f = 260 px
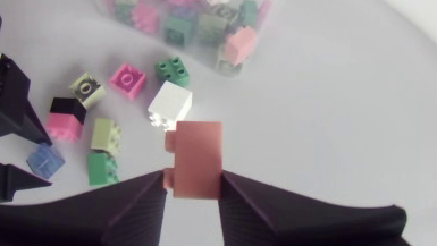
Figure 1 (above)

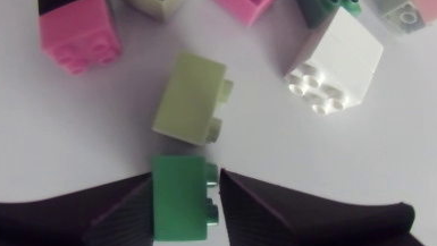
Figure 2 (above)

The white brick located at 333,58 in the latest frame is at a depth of 4 inches.
